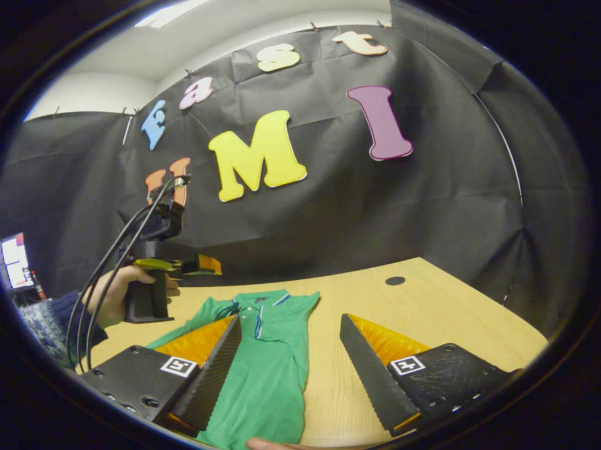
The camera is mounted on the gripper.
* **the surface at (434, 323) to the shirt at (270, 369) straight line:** 27.9 cm
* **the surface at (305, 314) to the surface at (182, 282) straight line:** 70.0 cm
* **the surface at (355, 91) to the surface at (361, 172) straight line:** 34.3 cm
